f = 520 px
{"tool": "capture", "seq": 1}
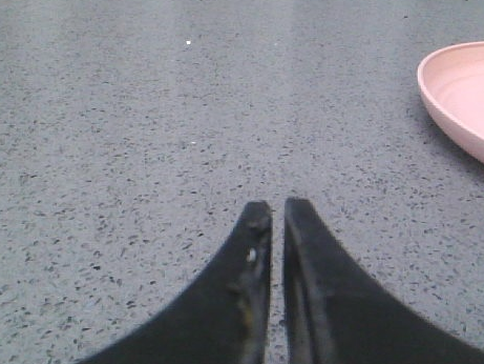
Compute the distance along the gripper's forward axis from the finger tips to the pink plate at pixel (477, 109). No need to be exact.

approx. 22 centimetres

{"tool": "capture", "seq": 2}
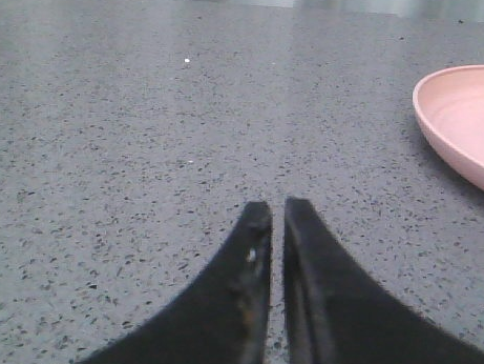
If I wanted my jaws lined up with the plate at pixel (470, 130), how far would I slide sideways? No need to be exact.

13 centimetres right

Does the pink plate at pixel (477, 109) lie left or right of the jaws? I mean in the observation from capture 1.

right

